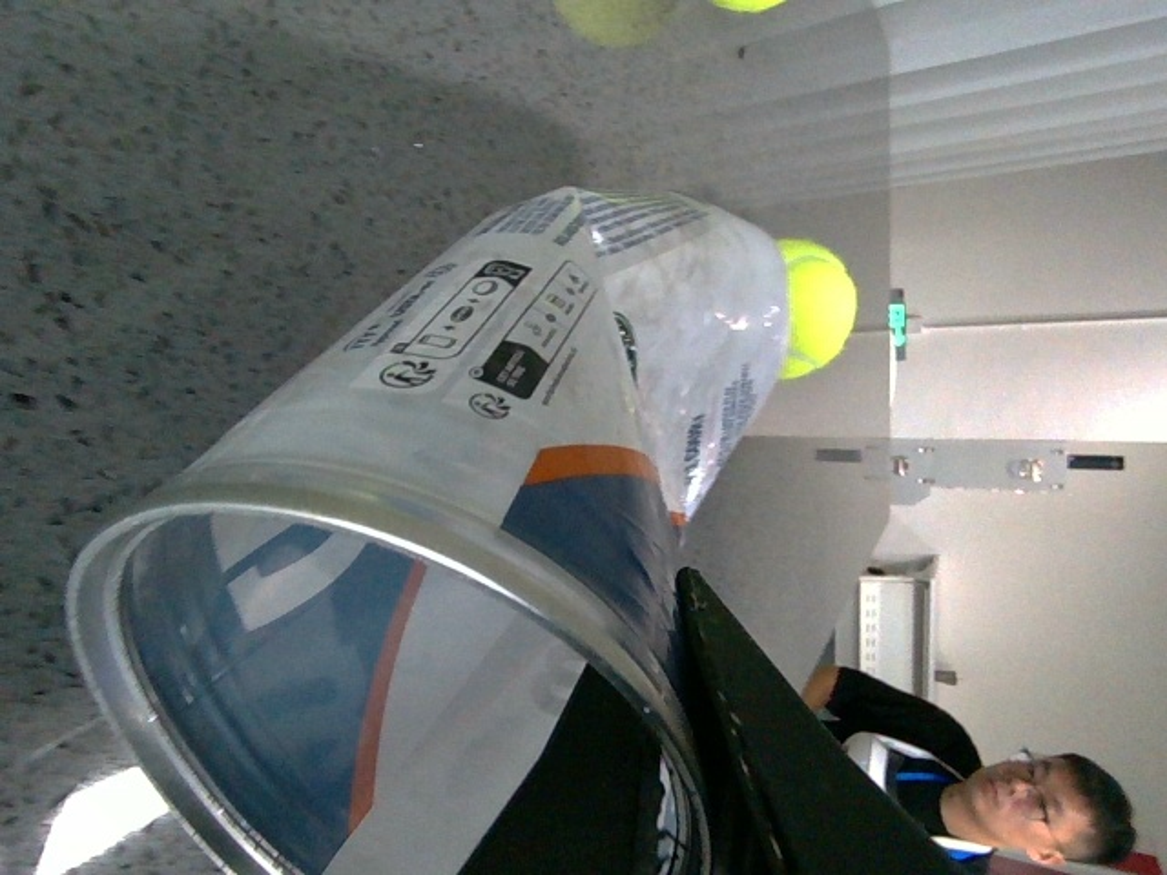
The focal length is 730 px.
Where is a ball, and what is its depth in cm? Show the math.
Position in the image: (825, 299)
Edge pixels: (816, 242), (819, 368)
Size in pixels = √((819 − 816)² + (368 − 242)²) = 126 px
Real size ≈ 5.9 cm
Distance from the camera = focal length × real size / size in pixels = 730 × 5.9 / 126 = 34.2 cm
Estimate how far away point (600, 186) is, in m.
0.265
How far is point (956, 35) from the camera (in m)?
0.862
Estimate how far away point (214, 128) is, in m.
0.130
